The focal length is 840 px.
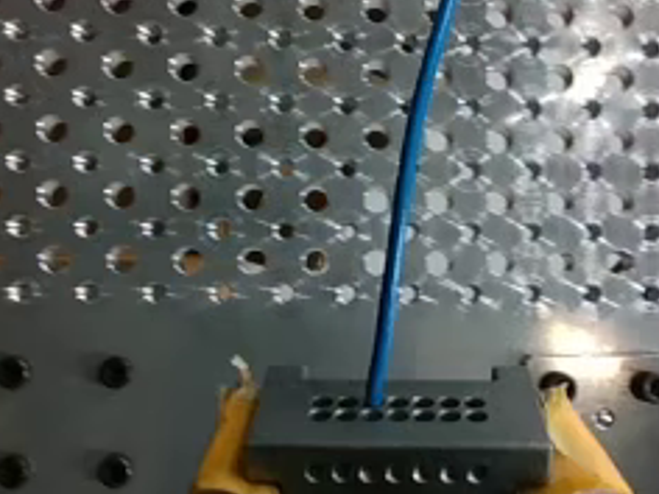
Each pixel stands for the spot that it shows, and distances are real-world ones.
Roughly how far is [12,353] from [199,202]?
0.241 feet

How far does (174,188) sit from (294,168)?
3.8cm

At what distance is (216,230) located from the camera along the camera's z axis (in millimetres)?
269

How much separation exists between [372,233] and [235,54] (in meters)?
0.071

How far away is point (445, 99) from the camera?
10.75 inches

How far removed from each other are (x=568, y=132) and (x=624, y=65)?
29mm

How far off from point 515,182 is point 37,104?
15.1 centimetres

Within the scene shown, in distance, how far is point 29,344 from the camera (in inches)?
10.43

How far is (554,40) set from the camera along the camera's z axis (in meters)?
0.275

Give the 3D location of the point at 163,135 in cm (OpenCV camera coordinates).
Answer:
(-5.2, -3.5, 27.0)

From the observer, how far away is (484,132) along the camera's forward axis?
27.3cm

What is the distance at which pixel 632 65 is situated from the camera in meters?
0.275

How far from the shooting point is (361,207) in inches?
10.64

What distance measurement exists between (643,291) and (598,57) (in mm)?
78

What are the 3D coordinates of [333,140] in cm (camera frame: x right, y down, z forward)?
(0.1, -3.4, 27.2)

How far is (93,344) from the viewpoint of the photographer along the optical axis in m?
0.265

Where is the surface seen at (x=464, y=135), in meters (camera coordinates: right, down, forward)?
(0.044, -0.036, 0.273)

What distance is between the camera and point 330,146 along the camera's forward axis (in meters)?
0.271
